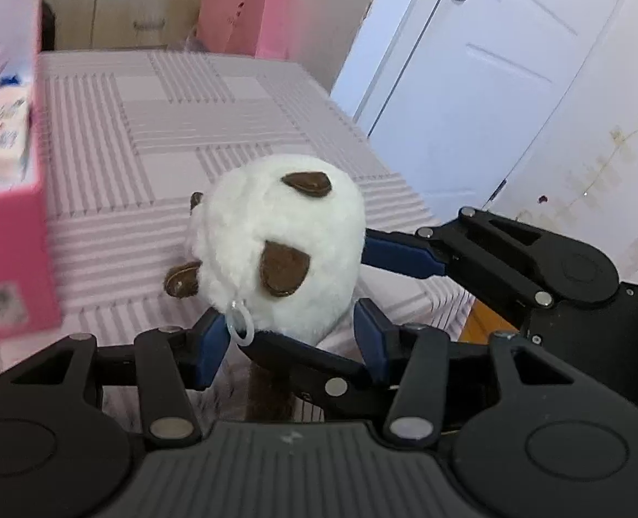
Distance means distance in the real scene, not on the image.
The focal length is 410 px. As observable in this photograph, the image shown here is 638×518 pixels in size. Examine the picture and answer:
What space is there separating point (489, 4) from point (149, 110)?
75.5 cm

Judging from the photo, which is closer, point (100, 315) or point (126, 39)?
point (100, 315)

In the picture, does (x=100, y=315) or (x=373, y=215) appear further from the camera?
(x=373, y=215)

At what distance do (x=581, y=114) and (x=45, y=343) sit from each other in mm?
1539

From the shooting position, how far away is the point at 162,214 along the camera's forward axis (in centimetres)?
27.5

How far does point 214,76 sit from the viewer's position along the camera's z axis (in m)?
0.426

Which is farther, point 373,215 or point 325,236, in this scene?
point 373,215

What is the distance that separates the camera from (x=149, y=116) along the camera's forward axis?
33.6 centimetres

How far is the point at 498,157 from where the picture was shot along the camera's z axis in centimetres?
126.8

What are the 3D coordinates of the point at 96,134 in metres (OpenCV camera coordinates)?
(-0.186, -0.101, 0.294)

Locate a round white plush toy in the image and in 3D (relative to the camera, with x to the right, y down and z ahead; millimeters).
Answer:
(283, 232), at (-12, -9, 134)

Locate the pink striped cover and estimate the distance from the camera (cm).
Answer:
(185,123), 34.9 cm

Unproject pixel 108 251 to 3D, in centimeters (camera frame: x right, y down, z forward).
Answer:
(-13.4, -0.2, 23.7)

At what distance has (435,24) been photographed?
686 millimetres

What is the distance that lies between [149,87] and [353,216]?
326 millimetres

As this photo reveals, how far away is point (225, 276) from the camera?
0.132 metres

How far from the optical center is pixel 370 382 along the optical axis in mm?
116

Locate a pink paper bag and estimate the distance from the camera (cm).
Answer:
(250, 8), 73.4 cm

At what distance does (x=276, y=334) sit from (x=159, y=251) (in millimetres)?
155

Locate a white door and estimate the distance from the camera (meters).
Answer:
(502, 41), 0.808 meters

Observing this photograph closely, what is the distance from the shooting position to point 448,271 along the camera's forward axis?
172 mm
